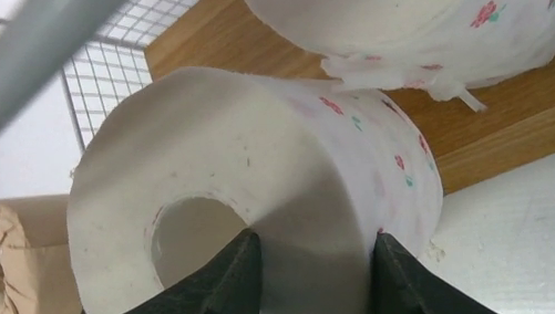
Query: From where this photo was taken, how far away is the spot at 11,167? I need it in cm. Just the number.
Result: 56.3
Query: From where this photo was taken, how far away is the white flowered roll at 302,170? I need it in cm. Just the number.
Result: 12.5
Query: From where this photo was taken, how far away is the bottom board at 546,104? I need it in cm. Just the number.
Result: 21.1
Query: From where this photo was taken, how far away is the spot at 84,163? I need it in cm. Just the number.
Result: 15.8
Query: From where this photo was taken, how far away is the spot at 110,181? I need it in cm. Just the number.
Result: 15.4
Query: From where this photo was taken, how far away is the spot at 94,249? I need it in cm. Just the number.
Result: 16.1
